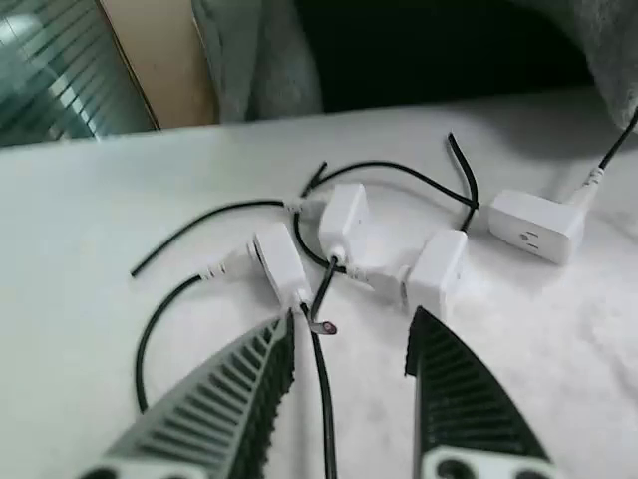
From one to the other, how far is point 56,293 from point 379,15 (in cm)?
29.9

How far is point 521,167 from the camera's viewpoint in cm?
27.4

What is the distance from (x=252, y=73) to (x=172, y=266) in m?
0.179

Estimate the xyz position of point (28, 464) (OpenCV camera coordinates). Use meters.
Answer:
(-0.124, 0.100, 0.197)

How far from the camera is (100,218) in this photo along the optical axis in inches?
11.87

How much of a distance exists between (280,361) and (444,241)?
5.10 inches

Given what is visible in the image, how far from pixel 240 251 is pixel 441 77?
235 millimetres

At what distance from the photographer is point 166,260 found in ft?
0.884

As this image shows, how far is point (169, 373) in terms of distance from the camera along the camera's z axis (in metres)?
0.220

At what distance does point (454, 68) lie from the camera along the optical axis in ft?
1.189

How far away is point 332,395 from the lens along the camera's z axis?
197 millimetres

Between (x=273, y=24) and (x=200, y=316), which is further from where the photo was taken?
(x=273, y=24)

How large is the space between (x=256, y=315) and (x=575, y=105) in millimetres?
263

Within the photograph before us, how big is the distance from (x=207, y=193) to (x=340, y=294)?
0.413ft

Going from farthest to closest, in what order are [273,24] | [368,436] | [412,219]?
[273,24], [412,219], [368,436]

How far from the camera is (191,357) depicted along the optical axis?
0.735ft

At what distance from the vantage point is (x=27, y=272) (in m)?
0.278

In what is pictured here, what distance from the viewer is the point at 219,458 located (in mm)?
83

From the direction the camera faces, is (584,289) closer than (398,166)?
Yes

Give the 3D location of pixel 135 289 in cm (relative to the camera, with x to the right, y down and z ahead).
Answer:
(-10.0, 3.1, 25.7)

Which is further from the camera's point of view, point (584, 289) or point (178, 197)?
point (178, 197)

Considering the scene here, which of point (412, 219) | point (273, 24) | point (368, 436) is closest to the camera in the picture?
point (368, 436)

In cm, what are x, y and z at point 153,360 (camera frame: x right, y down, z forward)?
(-7.9, 6.2, 22.6)
